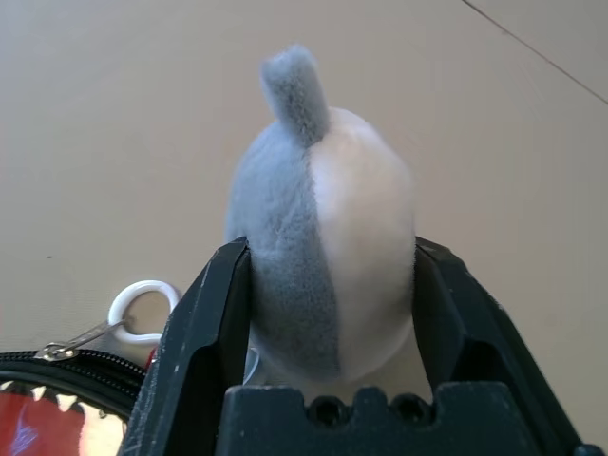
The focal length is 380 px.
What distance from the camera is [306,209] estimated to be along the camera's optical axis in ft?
0.315

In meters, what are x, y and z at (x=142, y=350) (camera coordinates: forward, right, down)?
(0.146, -0.061, 0.048)

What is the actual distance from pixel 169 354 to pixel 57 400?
3.37 inches

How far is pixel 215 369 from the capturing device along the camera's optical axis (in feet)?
0.256

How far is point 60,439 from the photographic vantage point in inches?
4.82

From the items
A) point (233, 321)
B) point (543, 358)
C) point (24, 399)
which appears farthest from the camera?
point (543, 358)

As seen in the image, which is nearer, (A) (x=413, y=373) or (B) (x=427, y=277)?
(B) (x=427, y=277)

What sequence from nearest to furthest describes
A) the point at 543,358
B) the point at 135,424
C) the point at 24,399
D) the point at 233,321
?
the point at 135,424 → the point at 233,321 → the point at 24,399 → the point at 543,358

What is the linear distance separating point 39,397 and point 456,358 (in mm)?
135

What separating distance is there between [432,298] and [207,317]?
0.186 feet

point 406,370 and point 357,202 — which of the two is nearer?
point 357,202

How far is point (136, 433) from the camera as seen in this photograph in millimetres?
60

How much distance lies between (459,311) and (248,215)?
6.4cm

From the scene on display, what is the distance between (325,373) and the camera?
114 mm

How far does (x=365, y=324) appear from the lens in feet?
0.357

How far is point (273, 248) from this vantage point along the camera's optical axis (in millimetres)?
103

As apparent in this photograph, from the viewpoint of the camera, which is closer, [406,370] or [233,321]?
[233,321]

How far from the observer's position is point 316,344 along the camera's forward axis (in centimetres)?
10.8

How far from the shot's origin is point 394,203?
0.102m

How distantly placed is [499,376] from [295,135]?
0.075 metres

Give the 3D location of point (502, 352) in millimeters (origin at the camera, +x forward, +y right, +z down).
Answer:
(74, 41, 25)

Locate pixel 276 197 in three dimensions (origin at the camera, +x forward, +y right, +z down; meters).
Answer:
(0.104, -0.006, -0.009)
